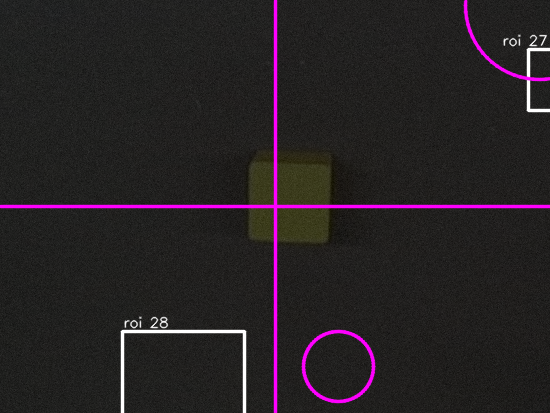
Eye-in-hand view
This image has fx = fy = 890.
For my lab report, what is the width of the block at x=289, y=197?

about 5.5 centimetres

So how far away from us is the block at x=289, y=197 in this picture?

about 54.2 centimetres

